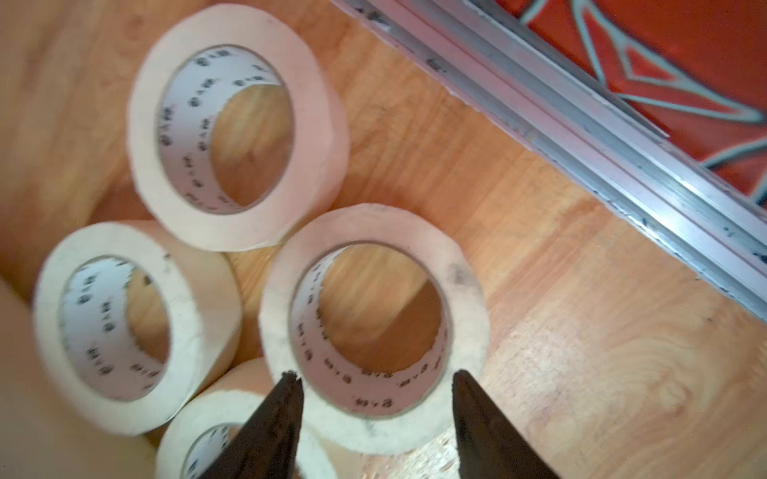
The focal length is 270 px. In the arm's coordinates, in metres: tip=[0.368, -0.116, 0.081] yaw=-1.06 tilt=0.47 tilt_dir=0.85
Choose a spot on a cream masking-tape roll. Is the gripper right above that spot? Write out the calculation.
Cream masking-tape roll: pixel (129, 391)
Spot straight below the gripper: (396, 322)
Gap right in the image: about -0.162 m
Gap up in the image: about -0.043 m
Image right, in the arm's axes = (cos(yaw), sin(yaw)) = (cos(-1.06), sin(-1.06)) = (0.489, -0.872)
Image up, in the arm's axes = (-sin(yaw), cos(yaw)) = (0.872, 0.489)
Move = gap right * image right + gap up * image up = -0.162 * (0.489, -0.872) + (-0.043) * (0.872, 0.489) = (-0.117, 0.120) m
Goal = tip + move = (0.368, -0.116) + (-0.117, 0.120) = (0.251, 0.004) m
Length of the move = sqrt((-0.117)^2 + 0.120^2) = 0.168 m
Lined up (within 0.02 m)? 0.168 >= 0.02, so no
